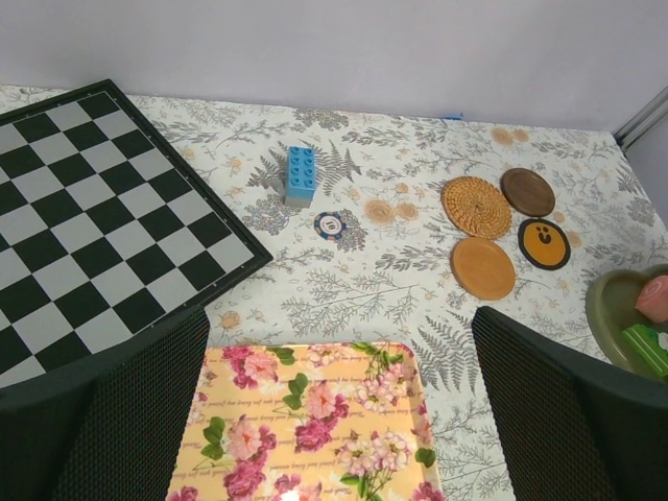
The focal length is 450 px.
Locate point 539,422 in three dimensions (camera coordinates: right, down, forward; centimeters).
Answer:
(4.6, 3.8, 9.8)

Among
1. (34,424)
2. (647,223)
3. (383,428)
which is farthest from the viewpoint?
(647,223)

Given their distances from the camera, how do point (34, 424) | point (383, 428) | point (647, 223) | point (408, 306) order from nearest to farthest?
point (34, 424) < point (383, 428) < point (408, 306) < point (647, 223)

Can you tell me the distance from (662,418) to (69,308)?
0.46 metres

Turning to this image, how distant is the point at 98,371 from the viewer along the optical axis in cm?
9.0

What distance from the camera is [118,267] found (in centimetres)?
44.6

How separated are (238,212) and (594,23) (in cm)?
54.4

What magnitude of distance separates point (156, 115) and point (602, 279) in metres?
0.63

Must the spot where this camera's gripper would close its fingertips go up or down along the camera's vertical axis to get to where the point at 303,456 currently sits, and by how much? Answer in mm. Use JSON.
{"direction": "down", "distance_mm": 170}

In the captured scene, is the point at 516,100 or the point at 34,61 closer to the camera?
the point at 34,61

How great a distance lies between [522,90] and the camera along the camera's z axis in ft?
2.27

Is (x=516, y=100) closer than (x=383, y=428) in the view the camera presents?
No

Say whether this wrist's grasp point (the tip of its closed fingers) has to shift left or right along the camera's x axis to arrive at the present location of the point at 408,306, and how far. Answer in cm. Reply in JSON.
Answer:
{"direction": "right", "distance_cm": 8.5}

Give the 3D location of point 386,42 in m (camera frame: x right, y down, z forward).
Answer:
(0.069, -0.269, 0.578)

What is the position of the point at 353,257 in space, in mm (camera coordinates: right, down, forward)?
(24, 8, 540)

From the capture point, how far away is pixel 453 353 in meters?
0.51

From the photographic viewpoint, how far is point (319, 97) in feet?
2.11

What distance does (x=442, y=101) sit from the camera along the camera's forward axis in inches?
27.03

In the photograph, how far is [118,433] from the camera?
91 mm

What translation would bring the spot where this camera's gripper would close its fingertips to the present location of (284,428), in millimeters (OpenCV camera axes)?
(-49, 147, 271)

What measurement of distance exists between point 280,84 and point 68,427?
0.59 meters

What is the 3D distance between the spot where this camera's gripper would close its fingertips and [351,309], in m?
0.36

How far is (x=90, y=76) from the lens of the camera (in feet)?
1.82

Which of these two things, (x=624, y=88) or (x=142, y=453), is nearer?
(x=142, y=453)

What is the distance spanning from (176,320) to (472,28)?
0.59 m

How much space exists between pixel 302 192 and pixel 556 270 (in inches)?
14.44

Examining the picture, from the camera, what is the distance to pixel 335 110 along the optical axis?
66.2cm
